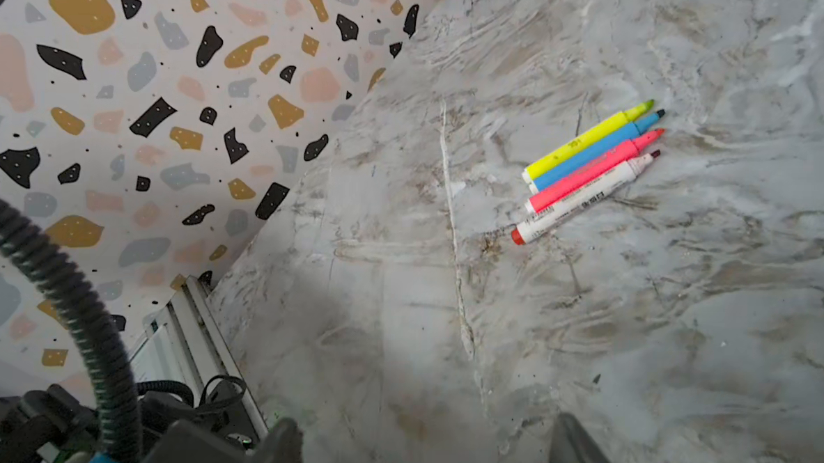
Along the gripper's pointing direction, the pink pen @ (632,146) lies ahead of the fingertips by 28.1 centimeters.
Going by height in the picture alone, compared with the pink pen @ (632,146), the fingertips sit lower.
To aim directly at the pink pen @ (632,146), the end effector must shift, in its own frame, down.
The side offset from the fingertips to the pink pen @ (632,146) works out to 17.0 centimeters to the right.
